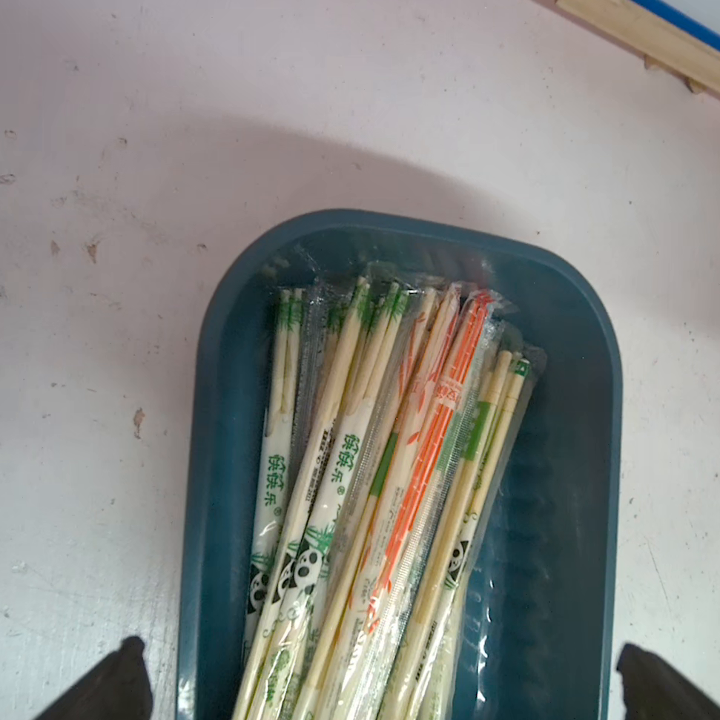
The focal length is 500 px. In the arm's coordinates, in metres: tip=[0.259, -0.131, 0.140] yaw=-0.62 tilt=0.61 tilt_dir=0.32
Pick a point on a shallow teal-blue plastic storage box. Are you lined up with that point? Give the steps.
Shallow teal-blue plastic storage box: at (530, 698)
Where the gripper would land, going straight down: (268, 535)
Offset right in the image ≈ 0.122 m
Offset up in the image ≈ -0.081 m
Image right, in the arm's axes = (cos(yaw), sin(yaw)) = (cos(-0.62), sin(-0.62)) = (0.814, -0.581)
Image up, in the arm's axes = (-sin(yaw), cos(yaw)) = (0.581, 0.814)
Move = offset right * image right + offset up * image up = 0.122 * (0.814, -0.581) + (-0.081) * (0.581, 0.814) = (0.052, -0.137) m
New position = tip + move = (0.259, -0.131) + (0.052, -0.137) = (0.311, -0.268) m
Length of the move = sqrt(0.052^2 + (-0.137)^2) = 0.147 m
Lined up (within 0.02 m)? 0.147 >= 0.02, so no
